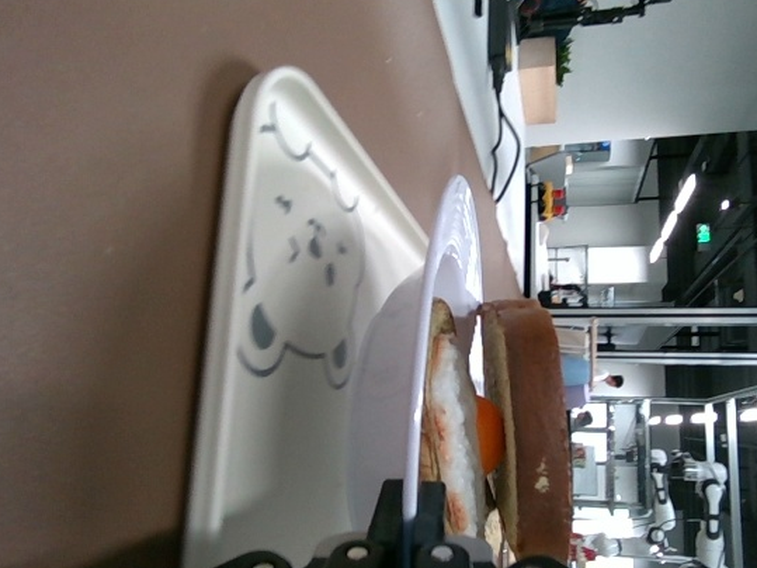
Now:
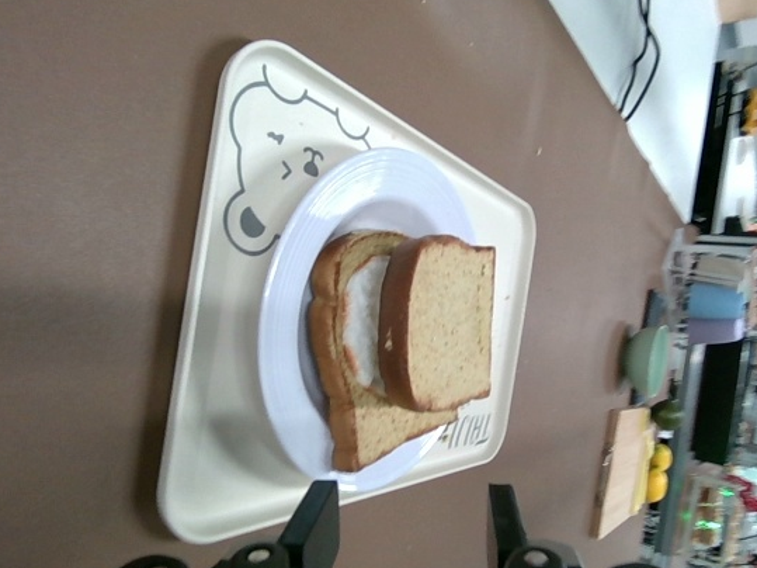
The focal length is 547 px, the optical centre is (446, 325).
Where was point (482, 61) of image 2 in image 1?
[425, 133]
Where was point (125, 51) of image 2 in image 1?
[116, 43]
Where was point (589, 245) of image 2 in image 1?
hidden
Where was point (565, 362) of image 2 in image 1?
hidden
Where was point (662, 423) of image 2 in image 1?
hidden
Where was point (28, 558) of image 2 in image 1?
out of view
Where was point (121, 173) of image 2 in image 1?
[105, 254]
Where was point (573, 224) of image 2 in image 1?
hidden
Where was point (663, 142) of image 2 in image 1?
[509, 225]
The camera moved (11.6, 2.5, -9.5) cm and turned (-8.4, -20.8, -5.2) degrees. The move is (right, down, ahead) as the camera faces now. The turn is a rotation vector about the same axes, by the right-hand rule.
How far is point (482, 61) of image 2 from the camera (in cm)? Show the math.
Match in image 1: (425, 133)
Lens distortion: small
With the camera's turn undone = (425, 133) rotated by (8.4, 20.8, 5.2) degrees = (661, 29)
Parallax in x = 661 - 482 = 179 px
Pixels from centre = 661 - 446 = 215 px
Depth = (focal length × move right - pixels from centre × move ahead) / parallax = (547 × 11.6 - 215 × (-9.5)) / 179 = (6345.2 - (-2042.5)) / 179 = 8387.7 / 179 = 46.9 cm
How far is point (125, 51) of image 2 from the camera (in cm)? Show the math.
Match in image 1: (116, 43)
Lens distortion: small
With the camera's turn undone = (116, 43) rotated by (8.4, 20.8, 5.2) degrees = (358, -41)
Parallax in x = 358 - 125 = 233 px
Pixels from centre = 358 - 446 = -88 px
Depth = (focal length × move right - pixels from centre × move ahead) / parallax = (547 × 11.6 - (-88) × (-9.5)) / 233 = (6345.2 - 836) / 233 = 5509.2 / 233 = 23.6 cm
